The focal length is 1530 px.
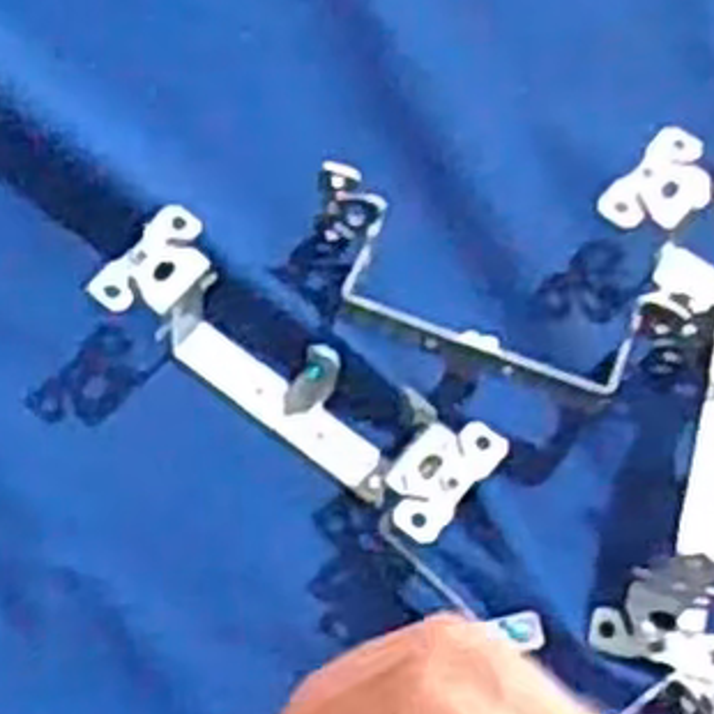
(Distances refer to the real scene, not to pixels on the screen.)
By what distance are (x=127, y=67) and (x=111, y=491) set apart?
0.414 feet

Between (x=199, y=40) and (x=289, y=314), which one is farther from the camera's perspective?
(x=199, y=40)

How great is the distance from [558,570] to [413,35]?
16.3 cm

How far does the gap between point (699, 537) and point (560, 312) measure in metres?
0.078

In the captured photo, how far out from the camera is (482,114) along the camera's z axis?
44.1 centimetres

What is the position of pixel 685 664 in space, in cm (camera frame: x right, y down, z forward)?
(7.9, 7.4, 37.2)

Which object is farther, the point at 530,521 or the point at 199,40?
the point at 199,40

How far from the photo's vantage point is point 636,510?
1.280ft

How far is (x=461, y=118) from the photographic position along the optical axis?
17.30 inches

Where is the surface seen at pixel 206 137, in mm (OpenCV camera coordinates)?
(-42, -61, 429)

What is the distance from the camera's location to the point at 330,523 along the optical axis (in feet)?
1.263

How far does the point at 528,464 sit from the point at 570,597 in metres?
0.037

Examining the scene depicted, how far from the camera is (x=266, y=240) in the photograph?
0.414m

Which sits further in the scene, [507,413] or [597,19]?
[597,19]

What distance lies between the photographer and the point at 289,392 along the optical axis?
0.398 m

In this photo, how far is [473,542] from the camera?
38.1cm

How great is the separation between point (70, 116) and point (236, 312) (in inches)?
3.00

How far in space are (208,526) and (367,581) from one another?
0.140 ft

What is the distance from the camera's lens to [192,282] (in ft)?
1.257

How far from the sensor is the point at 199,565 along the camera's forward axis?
0.380 m

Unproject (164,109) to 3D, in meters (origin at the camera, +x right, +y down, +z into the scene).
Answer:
(-0.054, -0.069, 0.431)
